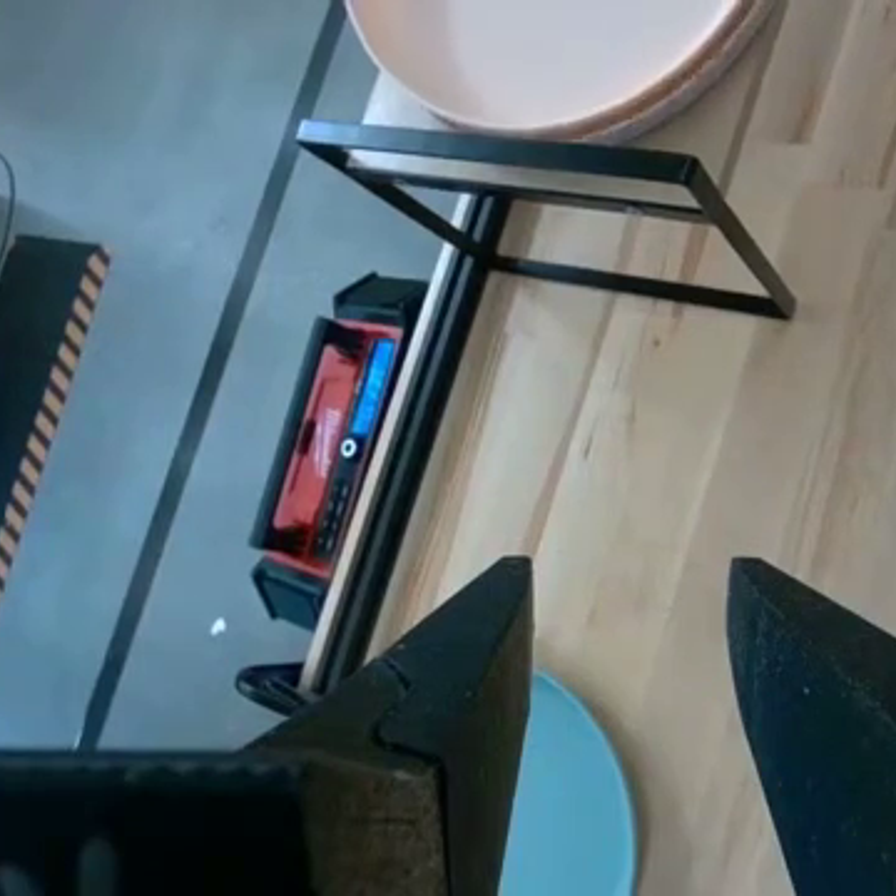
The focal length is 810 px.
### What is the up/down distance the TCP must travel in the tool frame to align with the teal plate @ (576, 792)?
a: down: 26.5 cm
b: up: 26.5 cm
a

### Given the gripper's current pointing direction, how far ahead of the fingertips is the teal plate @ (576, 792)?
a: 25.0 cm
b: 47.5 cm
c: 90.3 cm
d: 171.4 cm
a

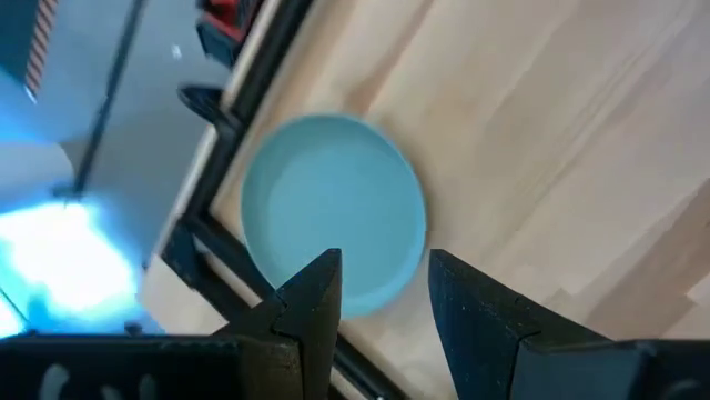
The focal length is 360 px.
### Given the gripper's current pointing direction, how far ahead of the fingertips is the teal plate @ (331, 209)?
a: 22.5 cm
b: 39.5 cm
a

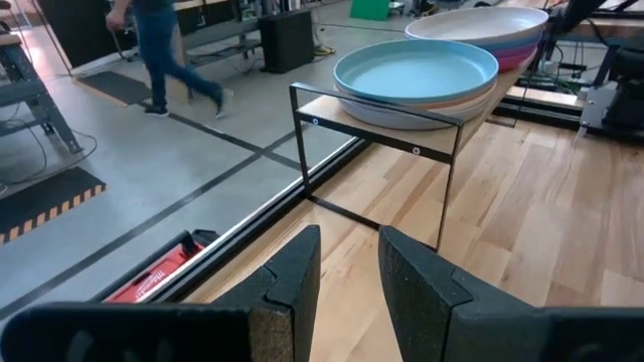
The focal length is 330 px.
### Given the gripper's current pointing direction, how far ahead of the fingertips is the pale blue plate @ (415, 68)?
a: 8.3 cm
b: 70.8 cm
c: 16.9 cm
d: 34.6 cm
d

